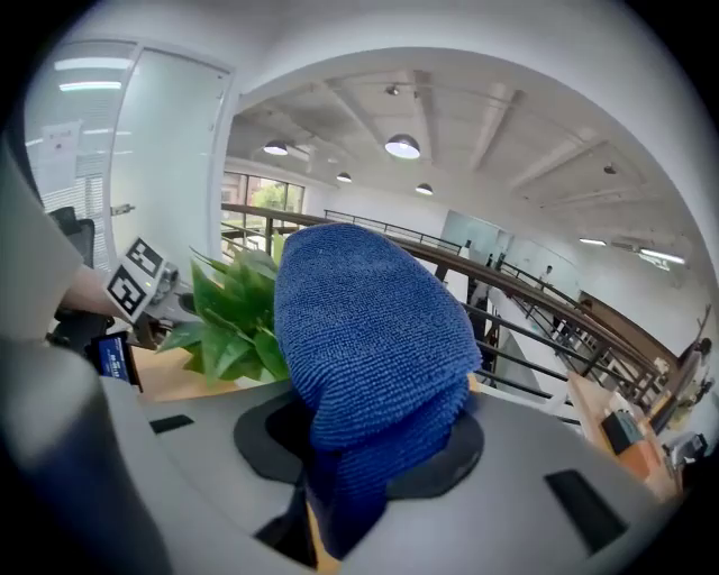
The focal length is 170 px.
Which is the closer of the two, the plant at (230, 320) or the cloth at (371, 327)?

the cloth

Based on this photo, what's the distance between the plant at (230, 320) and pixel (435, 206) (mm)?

5958 millimeters

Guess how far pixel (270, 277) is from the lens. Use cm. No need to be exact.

15 centimeters

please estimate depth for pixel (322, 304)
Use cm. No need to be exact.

8 centimeters

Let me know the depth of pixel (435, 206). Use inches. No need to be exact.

191 inches

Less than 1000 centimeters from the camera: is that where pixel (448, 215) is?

yes

